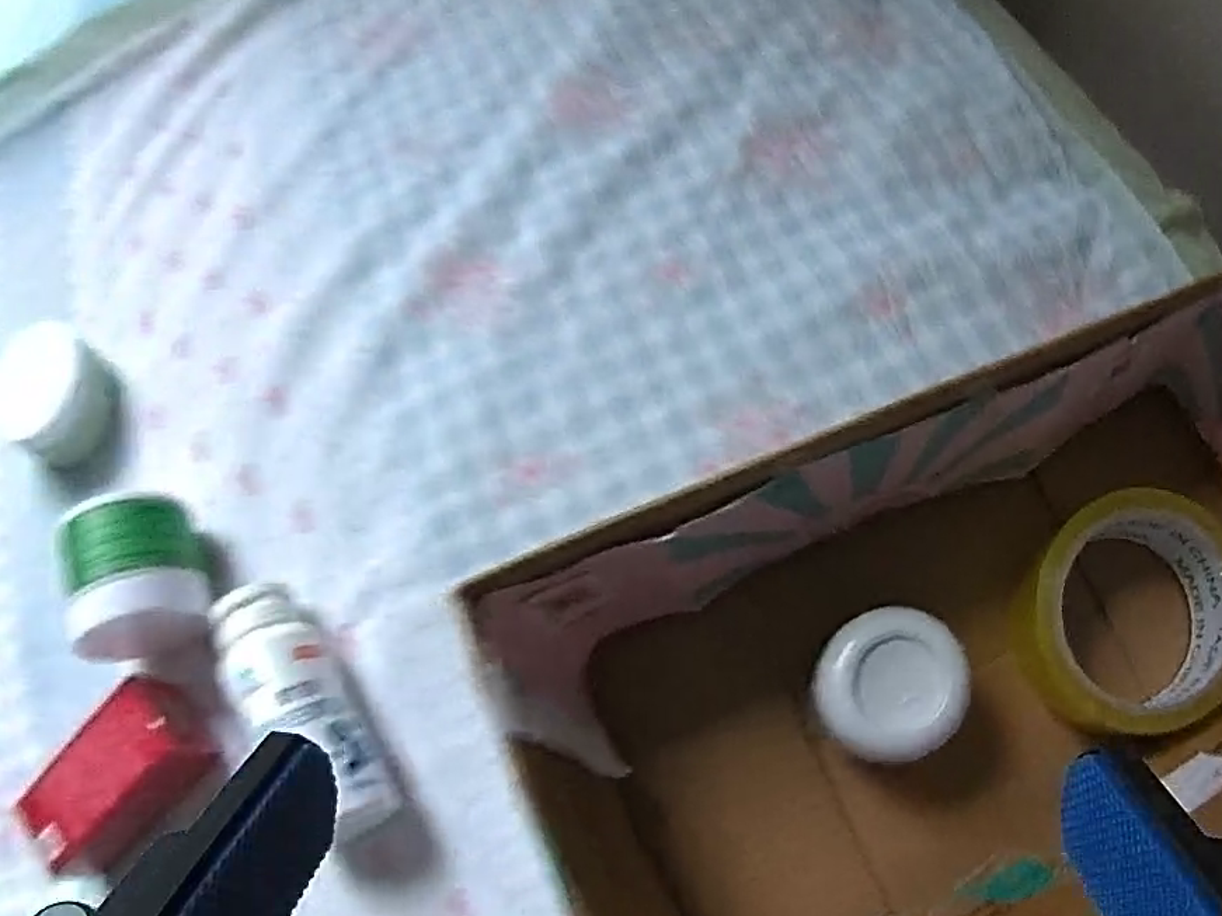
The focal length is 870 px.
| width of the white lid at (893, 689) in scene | 55 mm |
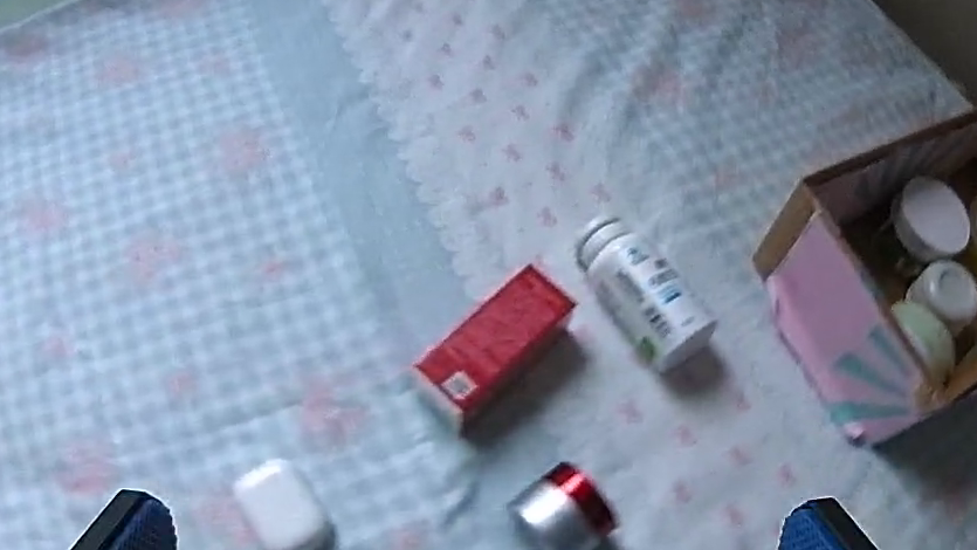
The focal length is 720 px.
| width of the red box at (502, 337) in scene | 46 mm |
